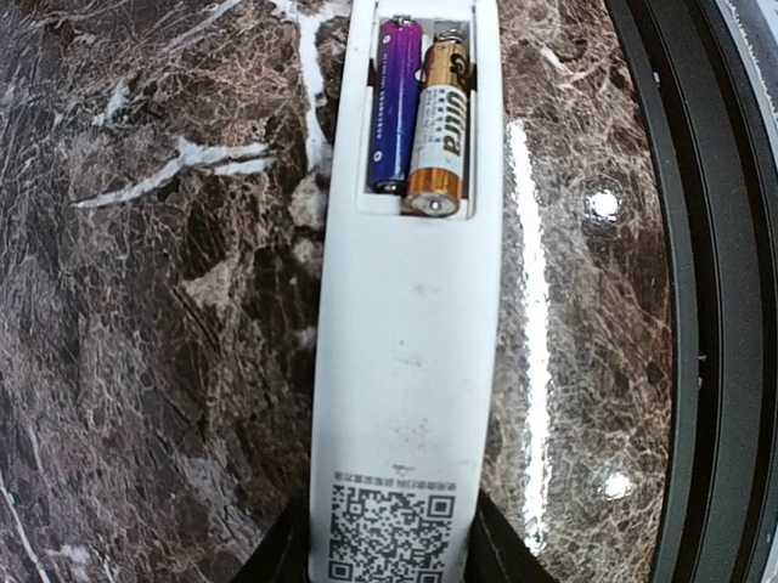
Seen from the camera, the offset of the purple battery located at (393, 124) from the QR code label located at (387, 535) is 0.1 cm to the right, 8.5 cm up and 0.4 cm forward.
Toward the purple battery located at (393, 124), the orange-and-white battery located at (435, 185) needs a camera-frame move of 0.8 cm to the left, 1.5 cm up and 0.6 cm forward.
